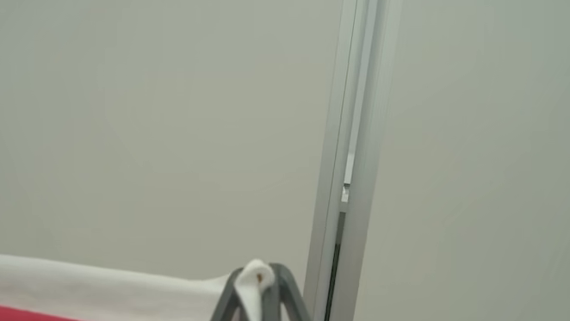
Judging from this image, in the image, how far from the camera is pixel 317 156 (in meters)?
0.631

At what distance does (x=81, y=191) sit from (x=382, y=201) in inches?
18.68

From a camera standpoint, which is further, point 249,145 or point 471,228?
point 249,145

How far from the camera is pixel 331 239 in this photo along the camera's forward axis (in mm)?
620

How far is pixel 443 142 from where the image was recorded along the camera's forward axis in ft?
1.991

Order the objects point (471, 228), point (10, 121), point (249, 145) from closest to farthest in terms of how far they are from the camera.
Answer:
point (471, 228), point (249, 145), point (10, 121)

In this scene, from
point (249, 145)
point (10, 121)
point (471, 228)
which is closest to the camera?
point (471, 228)

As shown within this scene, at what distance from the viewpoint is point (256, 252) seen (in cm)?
62.2

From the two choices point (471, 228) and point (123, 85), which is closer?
point (471, 228)

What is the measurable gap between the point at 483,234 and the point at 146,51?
56.5 centimetres

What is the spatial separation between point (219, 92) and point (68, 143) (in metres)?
0.268

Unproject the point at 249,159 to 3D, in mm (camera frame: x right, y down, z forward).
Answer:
(-54, -1, 644)

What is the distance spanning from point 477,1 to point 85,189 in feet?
2.080

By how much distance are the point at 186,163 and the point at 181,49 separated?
0.174m

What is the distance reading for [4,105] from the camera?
0.713 meters

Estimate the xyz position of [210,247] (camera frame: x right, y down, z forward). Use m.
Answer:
(-0.115, 0.132, 0.633)

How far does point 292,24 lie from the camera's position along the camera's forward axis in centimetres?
65.9

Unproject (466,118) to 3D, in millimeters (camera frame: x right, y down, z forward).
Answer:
(244, -54, 606)

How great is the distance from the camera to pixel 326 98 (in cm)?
63.9

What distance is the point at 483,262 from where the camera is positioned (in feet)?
1.884

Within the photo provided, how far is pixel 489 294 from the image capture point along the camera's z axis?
56.7 centimetres

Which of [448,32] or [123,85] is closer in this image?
[448,32]

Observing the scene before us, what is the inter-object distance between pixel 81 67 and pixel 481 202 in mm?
639
